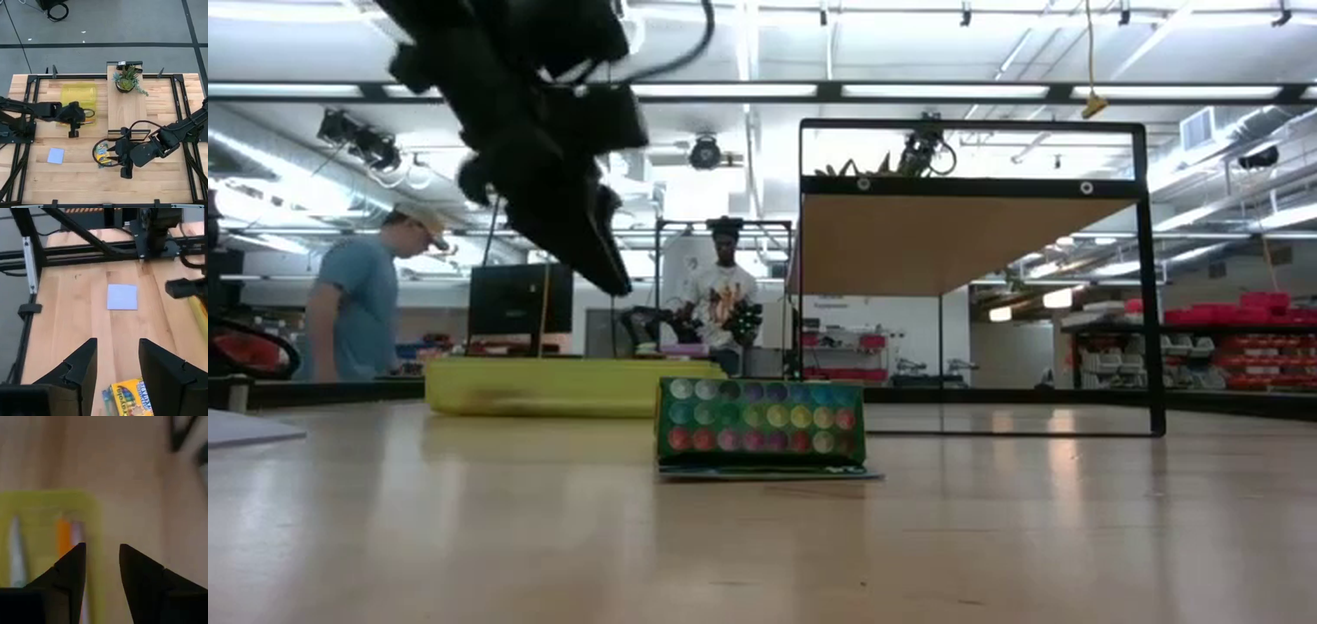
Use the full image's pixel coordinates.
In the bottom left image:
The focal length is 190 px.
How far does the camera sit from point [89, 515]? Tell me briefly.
Point [89, 515] sits 19.5 cm from the camera.
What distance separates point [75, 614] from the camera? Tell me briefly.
The camera is separated from point [75, 614] by 6.8 cm.
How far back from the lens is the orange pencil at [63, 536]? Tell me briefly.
The depth of the orange pencil at [63, 536] is 18.4 cm.
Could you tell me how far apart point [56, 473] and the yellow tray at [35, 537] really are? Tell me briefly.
Measured point to point, point [56, 473] and the yellow tray at [35, 537] are 7.6 cm apart.
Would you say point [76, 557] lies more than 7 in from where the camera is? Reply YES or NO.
NO.
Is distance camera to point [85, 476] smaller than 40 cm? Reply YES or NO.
YES.
